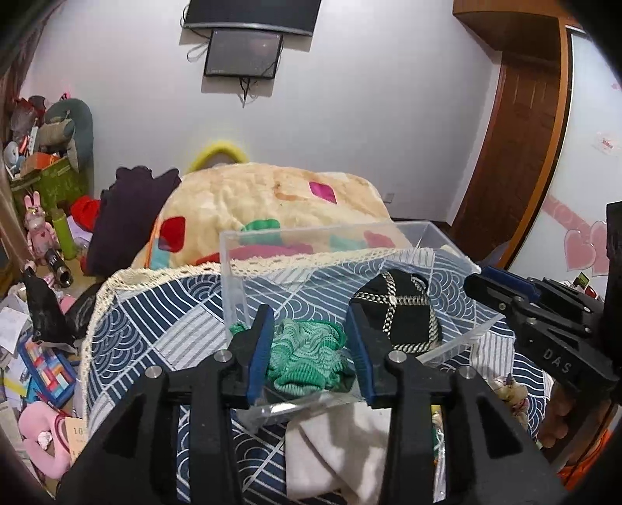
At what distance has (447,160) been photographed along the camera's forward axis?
1.76m

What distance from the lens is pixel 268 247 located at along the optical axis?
0.769 feet

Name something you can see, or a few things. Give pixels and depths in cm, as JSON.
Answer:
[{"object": "navy wave-pattern cloth", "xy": [155, 322], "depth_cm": 20.2}]

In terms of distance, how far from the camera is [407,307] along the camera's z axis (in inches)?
8.22

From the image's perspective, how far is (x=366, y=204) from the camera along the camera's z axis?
78.5cm

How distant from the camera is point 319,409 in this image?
11.6cm

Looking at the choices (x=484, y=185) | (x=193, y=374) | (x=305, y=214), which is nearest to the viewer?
(x=193, y=374)

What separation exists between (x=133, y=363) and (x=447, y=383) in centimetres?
24.5

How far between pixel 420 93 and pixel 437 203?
3.515 ft

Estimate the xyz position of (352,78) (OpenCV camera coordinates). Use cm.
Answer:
(25.7, -108.2, 119.7)

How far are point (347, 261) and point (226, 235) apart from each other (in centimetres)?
14.6

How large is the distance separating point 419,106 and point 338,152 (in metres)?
0.75

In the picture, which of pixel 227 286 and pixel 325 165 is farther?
pixel 325 165

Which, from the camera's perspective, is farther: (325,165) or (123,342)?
(325,165)

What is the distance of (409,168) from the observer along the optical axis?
5.664 feet

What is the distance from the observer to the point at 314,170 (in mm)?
1539

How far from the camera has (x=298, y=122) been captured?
1312mm

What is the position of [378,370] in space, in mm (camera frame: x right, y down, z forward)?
(23, 42, 73)
